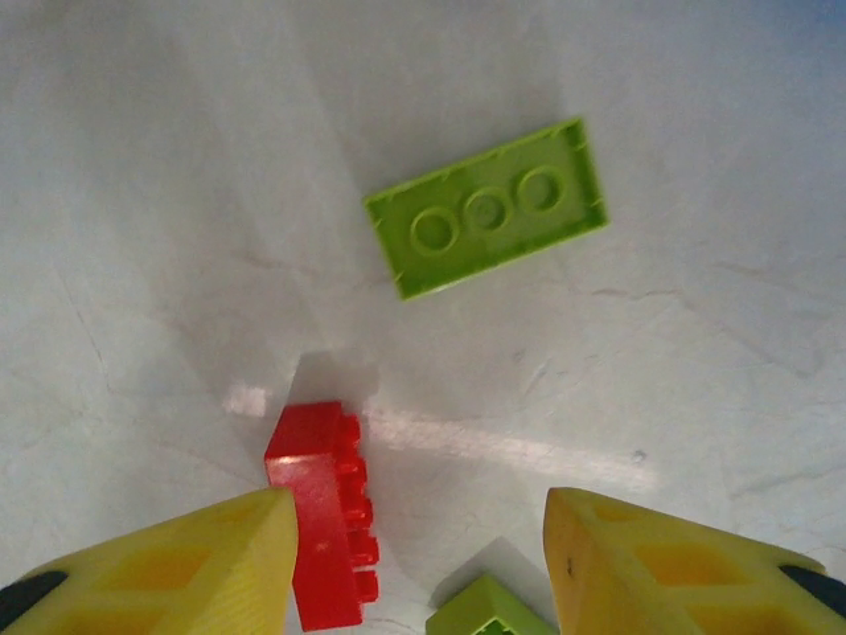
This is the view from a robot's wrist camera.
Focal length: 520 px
<question>If my eyes are on the red brick located at (324, 523) and I'm where the camera is, should I glance left or right to spot the green brick located at (489, 213)?
A) left
B) right</question>
<answer>B</answer>
<question>Looking from the bottom of the picture upward, is the green brick located at (489, 213) seen earlier than the red brick located at (324, 523)?
A) no
B) yes</question>
<answer>A</answer>
<question>If the green brick located at (489, 213) were pushed sideways until it fit snugly against the red brick located at (324, 523), which way would it travel in the photo, right or left?
A) left
B) right</question>
<answer>A</answer>
